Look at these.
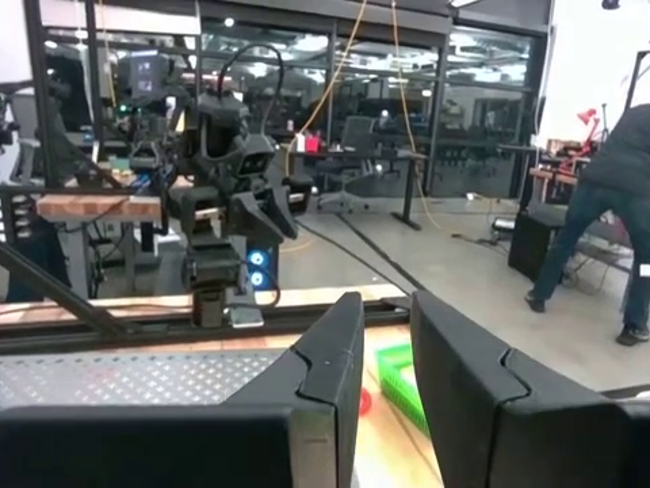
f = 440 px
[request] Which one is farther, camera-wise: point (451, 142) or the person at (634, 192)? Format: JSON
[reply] {"estimate": "point (451, 142)"}
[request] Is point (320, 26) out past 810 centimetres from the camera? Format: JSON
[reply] {"estimate": false}
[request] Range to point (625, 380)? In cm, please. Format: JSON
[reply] {"estimate_cm": 215}
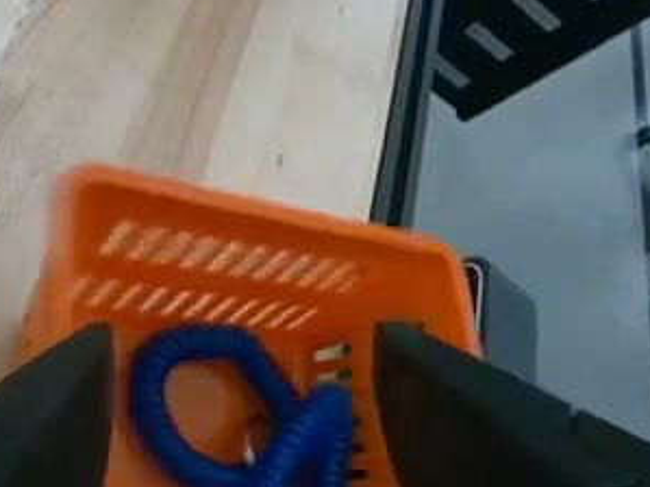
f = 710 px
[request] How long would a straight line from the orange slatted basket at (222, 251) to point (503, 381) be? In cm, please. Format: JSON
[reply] {"estimate_cm": 9}
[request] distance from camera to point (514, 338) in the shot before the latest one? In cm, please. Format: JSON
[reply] {"estimate_cm": 253}
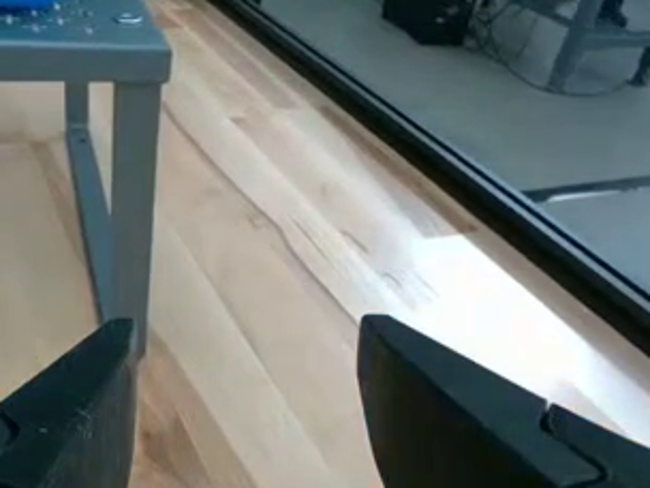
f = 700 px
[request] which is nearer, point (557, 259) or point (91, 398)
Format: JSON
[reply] {"estimate": "point (91, 398)"}
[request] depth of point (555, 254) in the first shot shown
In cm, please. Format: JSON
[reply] {"estimate_cm": 280}
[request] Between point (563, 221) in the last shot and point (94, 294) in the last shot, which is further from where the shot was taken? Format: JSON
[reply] {"estimate": "point (563, 221) in the last shot"}
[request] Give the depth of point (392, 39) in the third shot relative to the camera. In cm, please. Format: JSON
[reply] {"estimate_cm": 352}
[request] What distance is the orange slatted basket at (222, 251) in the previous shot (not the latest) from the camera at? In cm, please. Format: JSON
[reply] {"estimate_cm": 16}
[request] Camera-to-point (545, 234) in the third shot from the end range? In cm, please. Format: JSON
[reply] {"estimate_cm": 329}
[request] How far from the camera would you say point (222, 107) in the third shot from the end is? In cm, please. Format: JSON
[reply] {"estimate_cm": 58}
